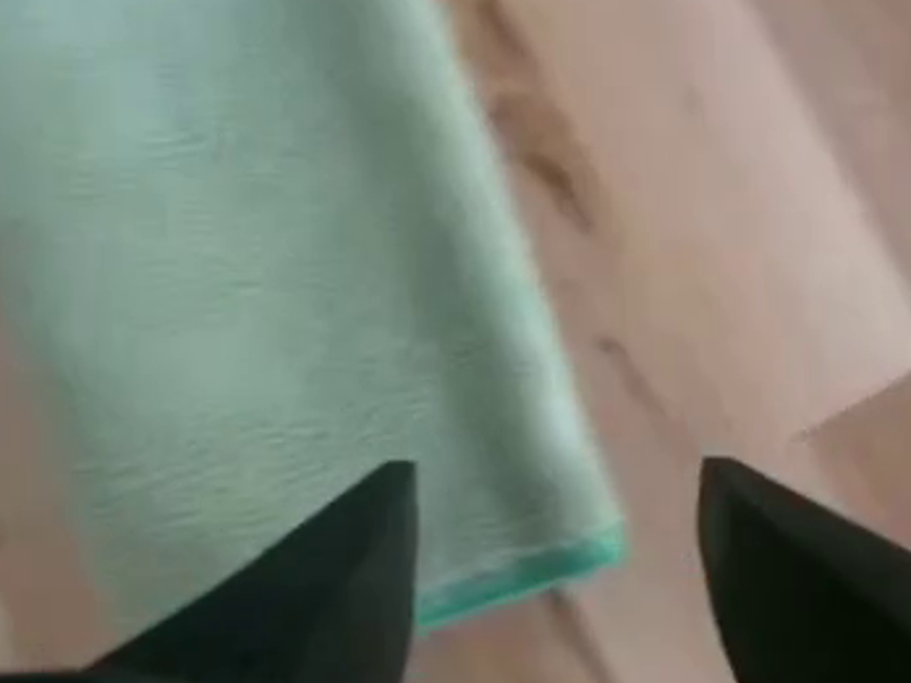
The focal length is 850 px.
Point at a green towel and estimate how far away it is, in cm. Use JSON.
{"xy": [195, 82], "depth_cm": 15.8}
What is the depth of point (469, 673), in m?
0.16
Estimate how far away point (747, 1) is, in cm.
16.6
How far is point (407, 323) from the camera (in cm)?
15.9
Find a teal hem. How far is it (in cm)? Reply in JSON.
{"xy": [532, 574], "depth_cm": 15.8}
